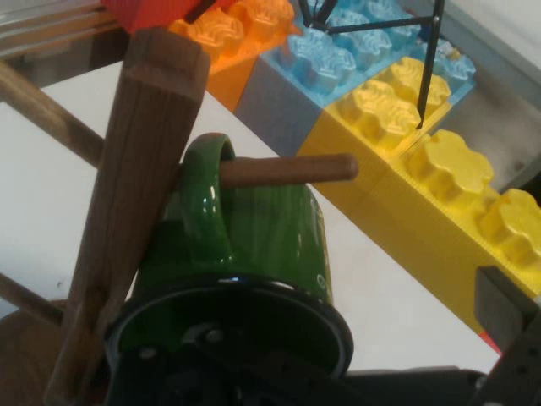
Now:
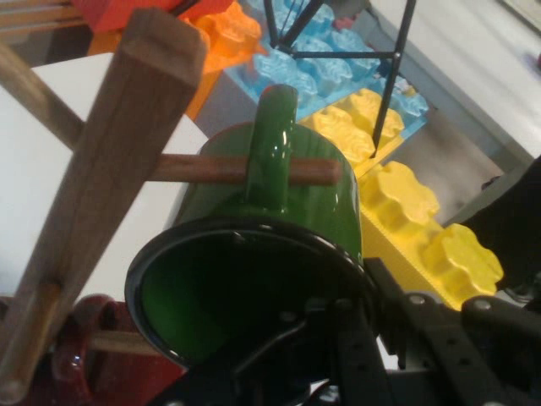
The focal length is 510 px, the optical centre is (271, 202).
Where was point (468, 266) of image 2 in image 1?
[529, 232]
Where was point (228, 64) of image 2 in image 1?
[263, 49]
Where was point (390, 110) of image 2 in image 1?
[434, 76]
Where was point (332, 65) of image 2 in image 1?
[370, 37]
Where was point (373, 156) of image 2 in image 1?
[419, 127]
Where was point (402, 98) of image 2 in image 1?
[447, 62]
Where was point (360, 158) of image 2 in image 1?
[406, 130]
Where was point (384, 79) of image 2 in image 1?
[426, 45]
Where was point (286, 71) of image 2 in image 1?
[322, 49]
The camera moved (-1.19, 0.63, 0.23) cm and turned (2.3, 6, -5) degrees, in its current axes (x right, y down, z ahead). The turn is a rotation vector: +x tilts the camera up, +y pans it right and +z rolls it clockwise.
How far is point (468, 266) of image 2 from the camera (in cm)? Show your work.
Match in image 1: (529, 232)
Lens distortion: small
With the camera's turn undone = (529, 232) rotated by (-2.3, -6, 5) degrees = (462, 270)
Shift in x = 462 - 468 = -6 px, too small to triangulate
Estimated depth: about 85.1 cm
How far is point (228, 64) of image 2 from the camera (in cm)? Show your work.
Match in image 1: (263, 49)
Lens distortion: small
With the camera's turn undone = (263, 49) rotated by (-2.3, -6, 5) degrees = (222, 68)
Shift in x = 222 - 228 = -6 px, too small to triangulate
Estimated depth: about 94.8 cm
